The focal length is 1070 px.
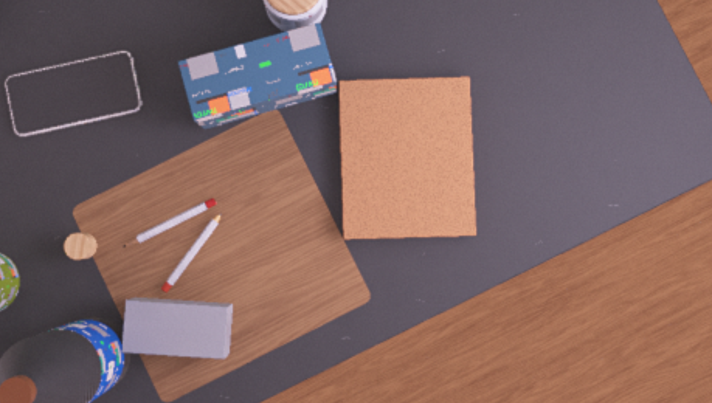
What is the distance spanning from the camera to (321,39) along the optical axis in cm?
117.7

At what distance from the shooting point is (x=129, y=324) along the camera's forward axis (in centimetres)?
120.7

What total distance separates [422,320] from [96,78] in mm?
484

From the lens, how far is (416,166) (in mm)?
1254

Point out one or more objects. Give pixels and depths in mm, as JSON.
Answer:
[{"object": "pencil", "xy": [172, 222], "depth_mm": 1261}, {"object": "cylinder", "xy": [79, 245], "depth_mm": 1234}, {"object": "box", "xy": [258, 76], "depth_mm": 1174}]

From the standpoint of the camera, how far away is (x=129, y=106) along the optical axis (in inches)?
49.81

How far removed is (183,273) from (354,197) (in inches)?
8.76

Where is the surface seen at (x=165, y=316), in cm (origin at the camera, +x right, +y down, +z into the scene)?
(-21.6, 13.0, 120.8)

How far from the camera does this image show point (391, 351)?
2.17 metres

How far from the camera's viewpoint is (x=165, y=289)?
1258 mm

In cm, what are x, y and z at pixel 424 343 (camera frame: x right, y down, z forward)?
(13.7, 28.5, 217.7)

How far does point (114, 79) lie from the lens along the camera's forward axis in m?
1.27

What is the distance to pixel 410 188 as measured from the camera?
1253mm
